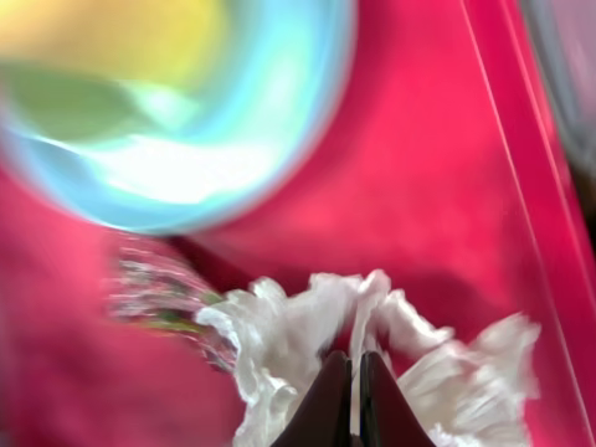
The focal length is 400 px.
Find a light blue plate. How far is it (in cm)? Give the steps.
Location: (160, 186)
Edge pixels: (57, 203), (352, 48)
Apparent span = √((352 - 57)² + (203 - 48)²) = 333 px
Actual span ≈ 15.6 cm
Depth = focal length · actual span / apparent span = 400 · 15.6 / 333 = 18.7 cm
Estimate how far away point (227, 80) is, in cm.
17.2
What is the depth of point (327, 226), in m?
0.183
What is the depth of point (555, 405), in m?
0.165
